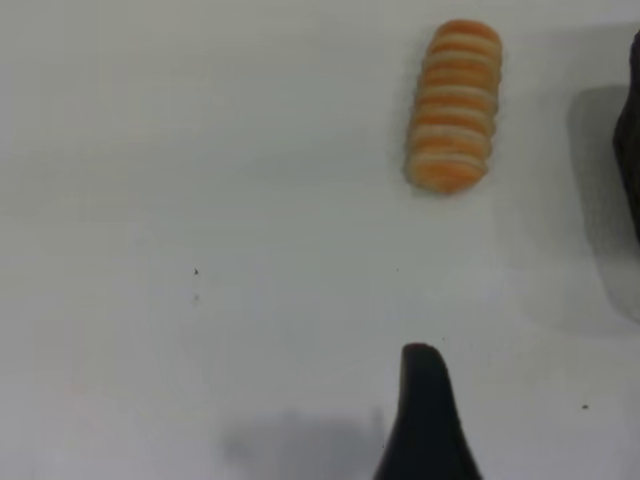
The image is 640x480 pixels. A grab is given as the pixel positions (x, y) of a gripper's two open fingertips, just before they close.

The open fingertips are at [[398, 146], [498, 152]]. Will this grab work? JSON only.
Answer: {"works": true}

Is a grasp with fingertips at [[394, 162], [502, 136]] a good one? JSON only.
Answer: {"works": true}

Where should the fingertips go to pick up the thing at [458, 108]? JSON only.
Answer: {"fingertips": [[400, 103], [507, 118]]}

